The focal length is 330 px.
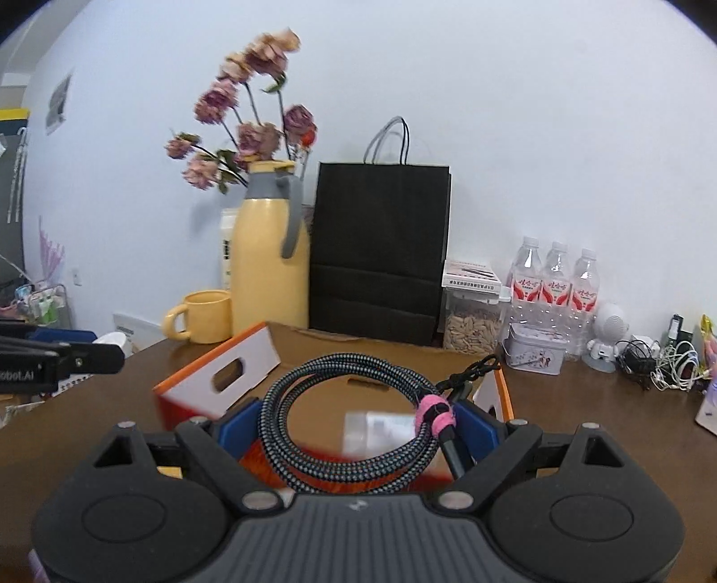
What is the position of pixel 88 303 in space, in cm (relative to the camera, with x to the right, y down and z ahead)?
(-125.4, -9.2, 116.3)

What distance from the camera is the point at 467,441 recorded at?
0.114m

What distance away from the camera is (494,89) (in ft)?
1.675

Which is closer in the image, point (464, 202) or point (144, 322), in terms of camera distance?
point (464, 202)

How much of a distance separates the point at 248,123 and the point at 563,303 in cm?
66.6

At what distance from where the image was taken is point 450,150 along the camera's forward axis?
0.587 meters

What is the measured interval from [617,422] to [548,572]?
50.1cm

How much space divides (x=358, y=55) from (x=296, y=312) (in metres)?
0.590

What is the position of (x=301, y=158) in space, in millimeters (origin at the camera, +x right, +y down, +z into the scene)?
(-91, -260, 472)

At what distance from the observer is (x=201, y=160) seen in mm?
524

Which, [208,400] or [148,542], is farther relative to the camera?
[208,400]

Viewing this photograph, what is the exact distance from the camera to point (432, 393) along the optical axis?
14.0 cm

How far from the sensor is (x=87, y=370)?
128 millimetres

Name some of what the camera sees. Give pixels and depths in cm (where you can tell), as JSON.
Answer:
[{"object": "coiled braided cable", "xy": [345, 417]}, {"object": "pink tie", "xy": [435, 415]}, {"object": "box", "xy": [215, 381], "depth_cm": 37.4}]

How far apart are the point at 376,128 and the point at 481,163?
0.232 meters

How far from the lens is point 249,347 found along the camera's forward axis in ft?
1.409

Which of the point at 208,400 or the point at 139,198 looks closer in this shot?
the point at 208,400

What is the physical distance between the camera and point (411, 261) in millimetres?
568
